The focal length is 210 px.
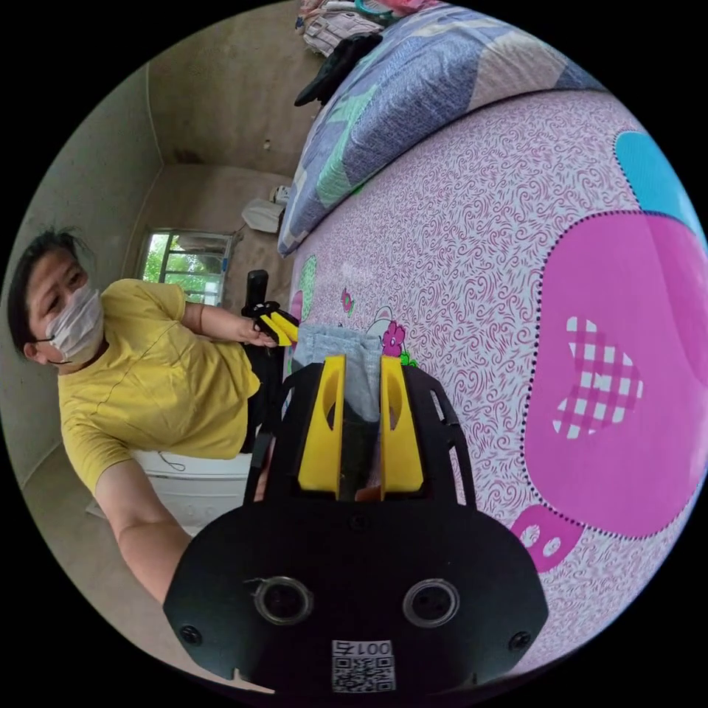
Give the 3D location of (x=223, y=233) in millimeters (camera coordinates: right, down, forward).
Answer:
(-1827, -1757, 2188)

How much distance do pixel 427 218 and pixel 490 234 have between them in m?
0.071

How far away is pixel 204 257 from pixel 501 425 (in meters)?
3.444

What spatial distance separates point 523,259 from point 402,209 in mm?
151

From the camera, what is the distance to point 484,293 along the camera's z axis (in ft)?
0.391

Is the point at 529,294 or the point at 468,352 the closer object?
the point at 529,294

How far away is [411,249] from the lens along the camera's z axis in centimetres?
17.9

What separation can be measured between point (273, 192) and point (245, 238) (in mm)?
784

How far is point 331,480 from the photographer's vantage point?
61mm

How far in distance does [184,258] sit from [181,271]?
0.601 ft

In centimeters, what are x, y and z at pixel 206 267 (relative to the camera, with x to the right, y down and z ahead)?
(-212.5, -133.5, 231.7)

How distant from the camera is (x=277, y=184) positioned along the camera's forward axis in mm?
2221

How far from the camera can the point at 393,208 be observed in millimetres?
203

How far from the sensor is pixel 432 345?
15.8cm

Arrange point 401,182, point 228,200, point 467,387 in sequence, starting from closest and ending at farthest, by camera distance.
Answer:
1. point 467,387
2. point 401,182
3. point 228,200

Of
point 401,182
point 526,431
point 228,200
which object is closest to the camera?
point 526,431

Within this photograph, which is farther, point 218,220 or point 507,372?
point 218,220

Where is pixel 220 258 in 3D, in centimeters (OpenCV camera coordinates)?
(-192.0, -145.4, 235.7)

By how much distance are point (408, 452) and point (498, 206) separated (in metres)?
0.167

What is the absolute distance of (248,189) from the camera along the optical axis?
2.081 meters

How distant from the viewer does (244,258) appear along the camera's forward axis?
2.356m

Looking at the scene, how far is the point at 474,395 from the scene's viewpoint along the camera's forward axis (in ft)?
0.408
